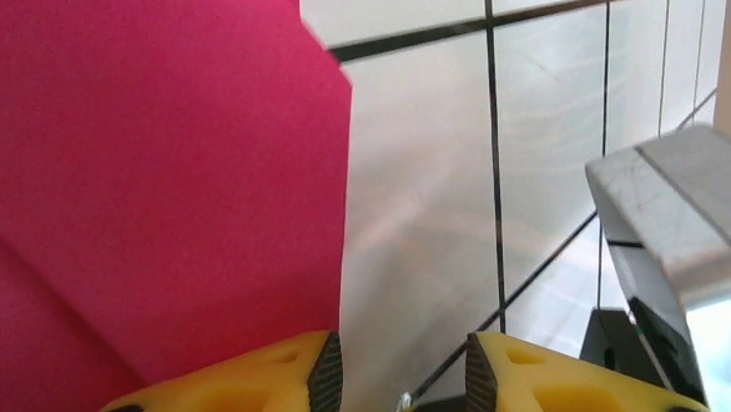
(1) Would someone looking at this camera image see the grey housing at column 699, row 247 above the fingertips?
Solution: yes
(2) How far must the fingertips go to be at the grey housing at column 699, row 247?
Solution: roughly 54mm
